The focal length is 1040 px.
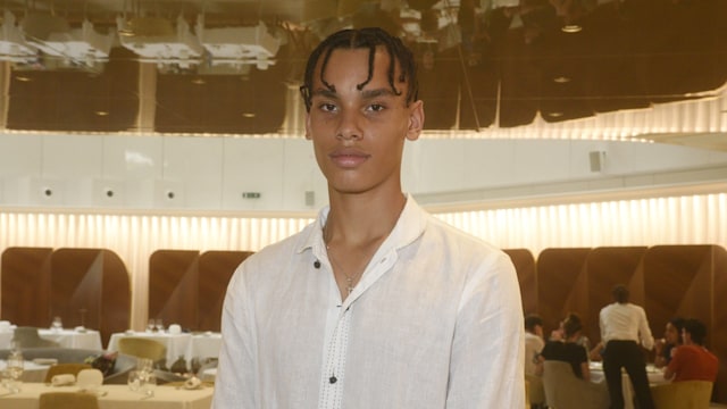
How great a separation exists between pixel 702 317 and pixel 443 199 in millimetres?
4468

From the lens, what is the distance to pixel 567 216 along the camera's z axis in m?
14.1

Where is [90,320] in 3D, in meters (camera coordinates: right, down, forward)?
(-4.28, 1.82, 16.27)

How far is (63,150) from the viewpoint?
1617cm

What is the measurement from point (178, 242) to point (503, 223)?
17.6 feet

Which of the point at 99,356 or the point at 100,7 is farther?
the point at 99,356

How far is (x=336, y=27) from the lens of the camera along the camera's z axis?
705 centimetres

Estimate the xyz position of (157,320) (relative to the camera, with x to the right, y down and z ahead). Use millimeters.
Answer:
(-3015, 1703, 15195)

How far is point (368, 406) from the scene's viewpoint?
163 centimetres

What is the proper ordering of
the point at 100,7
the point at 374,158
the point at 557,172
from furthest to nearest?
the point at 557,172 > the point at 100,7 > the point at 374,158

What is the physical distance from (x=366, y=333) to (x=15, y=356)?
6939 mm

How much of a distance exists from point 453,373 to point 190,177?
49.3ft

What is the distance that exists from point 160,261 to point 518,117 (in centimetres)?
851

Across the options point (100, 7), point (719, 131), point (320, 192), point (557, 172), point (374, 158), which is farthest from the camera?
point (320, 192)

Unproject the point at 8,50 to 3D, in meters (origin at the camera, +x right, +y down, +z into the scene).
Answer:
(-2.78, -1.20, 8.12)

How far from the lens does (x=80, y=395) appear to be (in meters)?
6.87

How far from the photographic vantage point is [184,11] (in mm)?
7008

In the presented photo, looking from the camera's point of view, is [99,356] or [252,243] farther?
[252,243]

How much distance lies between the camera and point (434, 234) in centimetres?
174

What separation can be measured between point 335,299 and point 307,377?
0.13 metres

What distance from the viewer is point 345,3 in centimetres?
651

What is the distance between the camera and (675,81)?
797 cm

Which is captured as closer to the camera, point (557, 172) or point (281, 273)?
point (281, 273)
